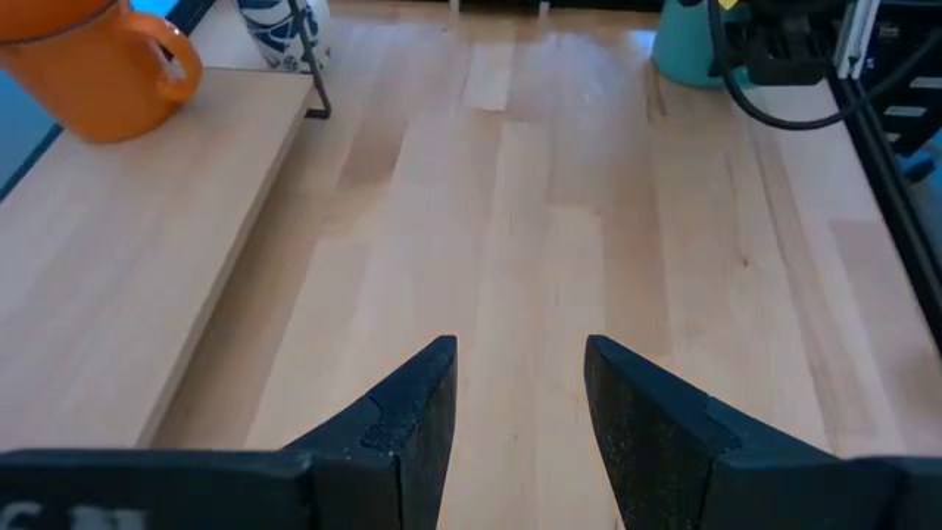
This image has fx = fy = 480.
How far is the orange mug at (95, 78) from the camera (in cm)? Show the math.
Real size ≈ 12.4 cm
Endpoints: (38, 100), (190, 42)
Apparent size = √((190 - 38)² + (100 - 42)²) = 163 px
Depth = focal length × real size / apparent size = 480 × 12.4 / 163 = 36.5 cm
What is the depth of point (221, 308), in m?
0.36
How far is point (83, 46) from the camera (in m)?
0.34
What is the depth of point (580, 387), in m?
0.32
